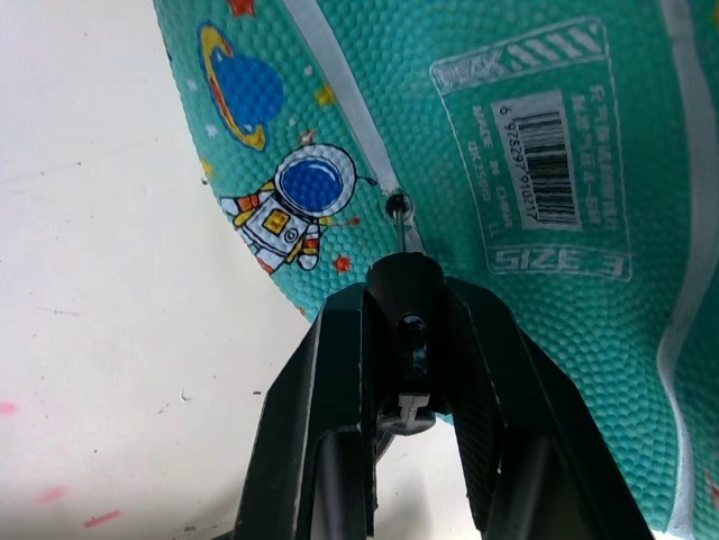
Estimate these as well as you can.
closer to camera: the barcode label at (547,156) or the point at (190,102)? barcode label at (547,156)
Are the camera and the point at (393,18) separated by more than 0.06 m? Yes
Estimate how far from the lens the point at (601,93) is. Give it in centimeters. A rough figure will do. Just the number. 7
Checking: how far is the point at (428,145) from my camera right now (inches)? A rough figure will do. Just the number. 4
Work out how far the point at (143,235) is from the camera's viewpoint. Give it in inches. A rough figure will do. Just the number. 5
